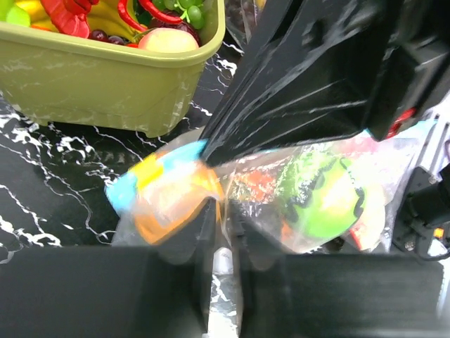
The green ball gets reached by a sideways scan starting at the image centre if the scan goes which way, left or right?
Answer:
right
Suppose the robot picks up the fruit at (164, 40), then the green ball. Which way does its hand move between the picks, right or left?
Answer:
right
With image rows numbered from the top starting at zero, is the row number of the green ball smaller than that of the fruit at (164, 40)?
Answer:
no
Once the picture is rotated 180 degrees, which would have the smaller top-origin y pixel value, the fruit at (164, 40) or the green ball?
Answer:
the green ball
